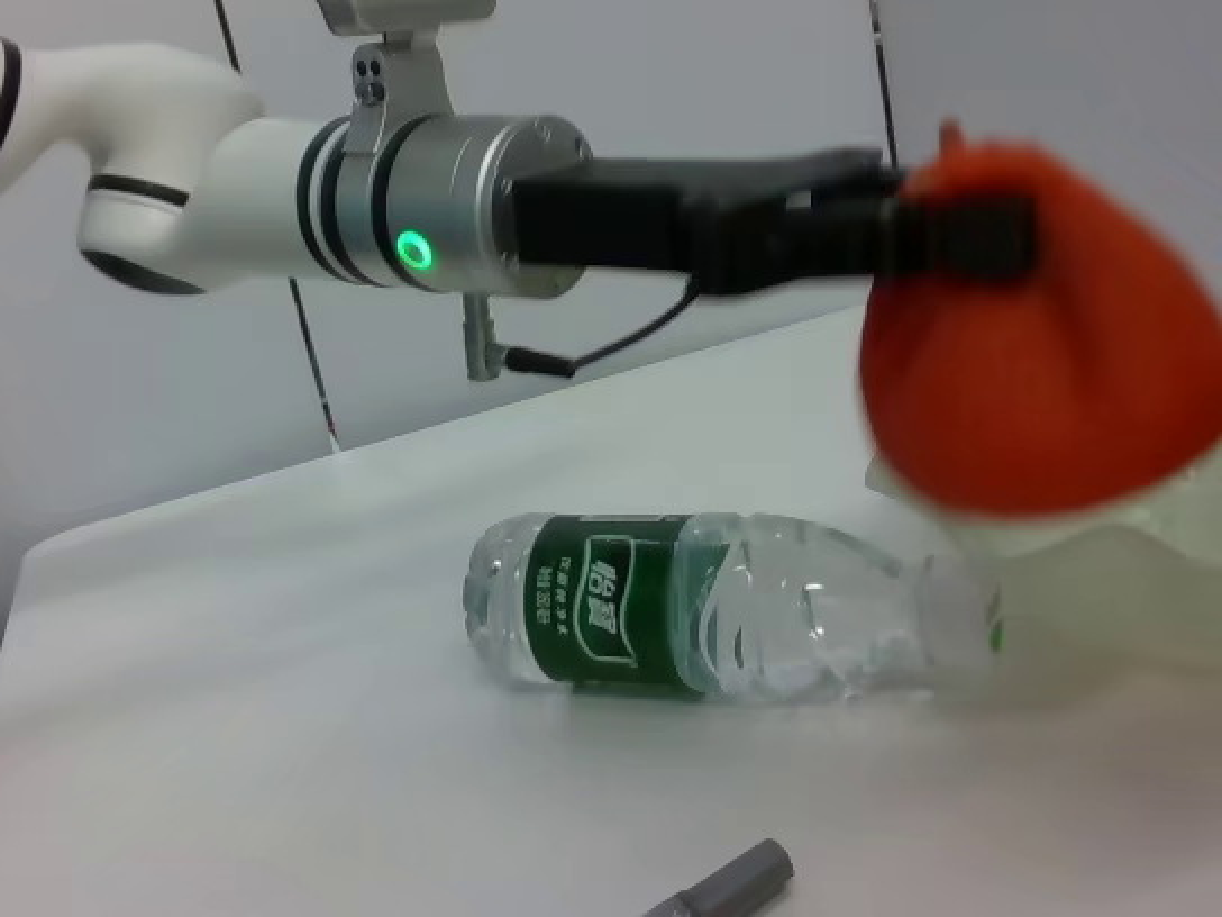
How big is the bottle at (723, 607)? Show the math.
Physical size ≈ 18.1 cm
Edges: (466, 607), (993, 607)
Size in the image = 993 - 466 = 527 px
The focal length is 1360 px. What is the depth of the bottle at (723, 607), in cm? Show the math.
Distance from the camera = focal length × physical size / size in the image = 1360 × 18.1 / 527 = 46.7 cm
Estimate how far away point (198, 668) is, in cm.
57.8
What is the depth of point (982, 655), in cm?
42.8
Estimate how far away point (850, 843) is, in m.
0.37
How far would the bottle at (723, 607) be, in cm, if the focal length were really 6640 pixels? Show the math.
Distance from the camera = focal length × physical size / size in the image = 6640 × 18.1 / 527 = 228.1 cm
